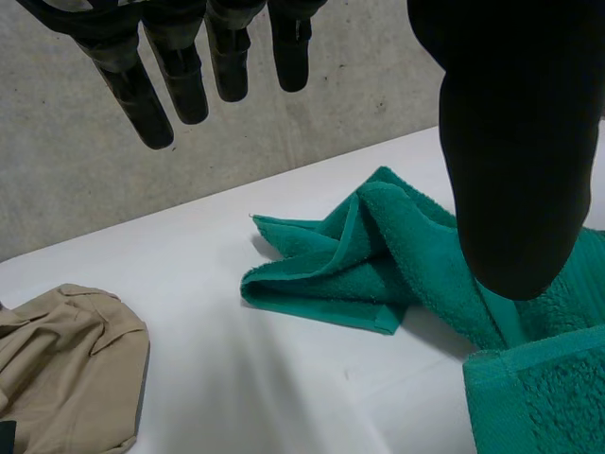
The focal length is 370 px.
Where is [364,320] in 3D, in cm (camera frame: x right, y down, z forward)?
(4.9, 7.2, 29.6)

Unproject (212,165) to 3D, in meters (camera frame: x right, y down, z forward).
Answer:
(-0.169, -0.121, 0.688)

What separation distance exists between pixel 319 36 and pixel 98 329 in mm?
603

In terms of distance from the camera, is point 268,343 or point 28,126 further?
point 28,126

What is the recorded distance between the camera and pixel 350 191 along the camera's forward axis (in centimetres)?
57.4

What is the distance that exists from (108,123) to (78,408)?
485 mm

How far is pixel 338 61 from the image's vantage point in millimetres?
705

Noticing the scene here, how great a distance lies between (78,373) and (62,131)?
0.448m

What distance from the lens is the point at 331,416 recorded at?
0.233 m

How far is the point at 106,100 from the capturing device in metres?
0.592

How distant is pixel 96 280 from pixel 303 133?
45.0 centimetres

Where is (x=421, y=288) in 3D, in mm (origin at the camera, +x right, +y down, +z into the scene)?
(85, 42, 267)

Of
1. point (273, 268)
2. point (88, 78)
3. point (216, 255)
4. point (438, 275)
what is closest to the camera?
point (438, 275)

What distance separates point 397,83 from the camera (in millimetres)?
766

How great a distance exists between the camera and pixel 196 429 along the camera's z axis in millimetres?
244

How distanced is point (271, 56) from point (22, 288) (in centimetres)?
53.3

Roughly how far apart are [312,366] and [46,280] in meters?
0.431

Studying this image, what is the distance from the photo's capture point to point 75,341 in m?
0.310

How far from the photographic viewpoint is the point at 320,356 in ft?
0.921

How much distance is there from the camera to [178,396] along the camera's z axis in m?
0.272

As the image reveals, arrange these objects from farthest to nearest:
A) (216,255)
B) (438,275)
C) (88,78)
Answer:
(88,78)
(216,255)
(438,275)

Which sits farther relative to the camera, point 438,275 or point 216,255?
point 216,255

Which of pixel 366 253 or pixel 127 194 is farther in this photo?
pixel 127 194
